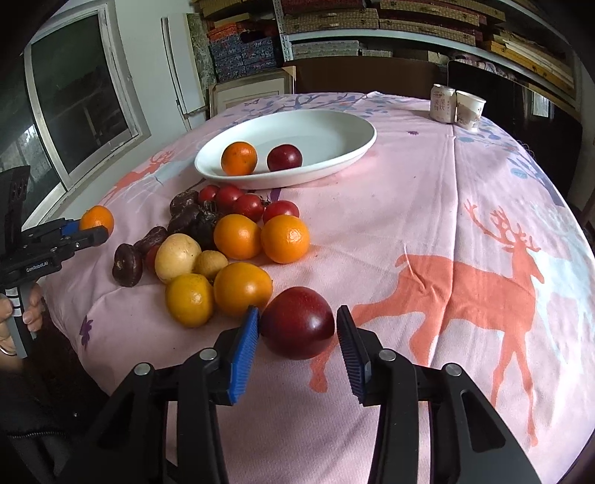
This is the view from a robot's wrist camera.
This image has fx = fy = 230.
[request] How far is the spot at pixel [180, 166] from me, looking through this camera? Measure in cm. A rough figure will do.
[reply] around 36 centimeters
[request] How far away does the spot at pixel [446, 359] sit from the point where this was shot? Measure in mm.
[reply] around 105 millimeters
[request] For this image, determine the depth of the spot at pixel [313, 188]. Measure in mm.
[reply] around 235 millimeters
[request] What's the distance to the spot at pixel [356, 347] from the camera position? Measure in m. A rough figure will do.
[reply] around 0.08 meters
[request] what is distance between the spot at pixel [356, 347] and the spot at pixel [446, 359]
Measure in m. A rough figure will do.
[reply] around 0.08 meters
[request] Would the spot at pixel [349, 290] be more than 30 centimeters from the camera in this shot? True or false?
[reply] false
